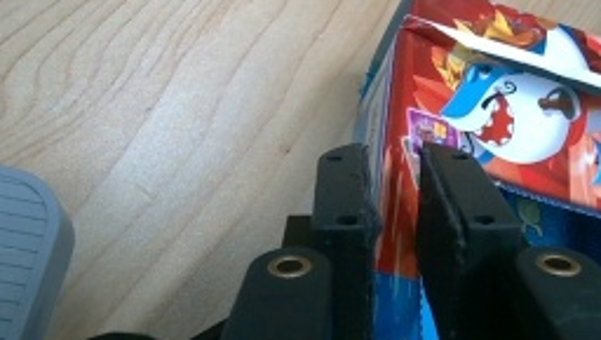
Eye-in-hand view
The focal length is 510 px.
Need depth of the surface at (386, 249) from the camera. Roughly is fine.
0.10 metres
Does the snack carton at pixel (550, 158) appear deeper in the image than the surface at (228, 19)? Return a boolean.
false
Distance to the surface at (599, 106) exceeds distance to the surface at (353, 207) by how much? Roughly is fine.
0.05 metres
